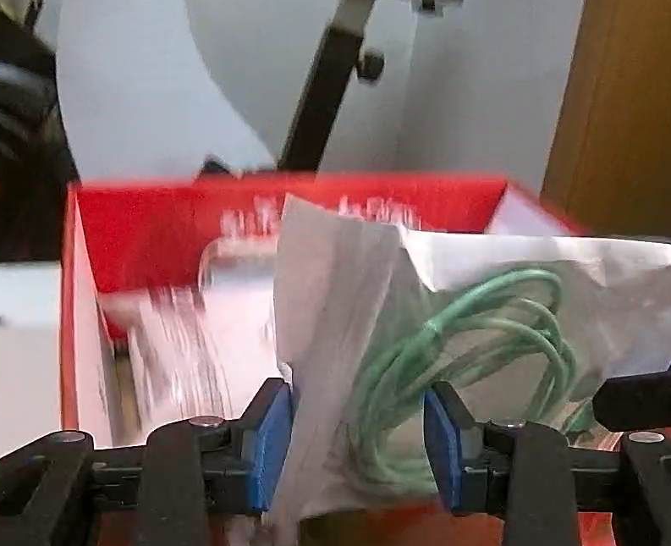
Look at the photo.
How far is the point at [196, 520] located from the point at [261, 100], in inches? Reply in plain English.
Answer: About 47.8 inches, straight-line.
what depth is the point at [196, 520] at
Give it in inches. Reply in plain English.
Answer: Depth: 2.9 inches.
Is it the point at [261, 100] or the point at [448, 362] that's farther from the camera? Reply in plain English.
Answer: It would be the point at [261, 100].
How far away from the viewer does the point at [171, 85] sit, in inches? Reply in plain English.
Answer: Depth: 38.3 inches.
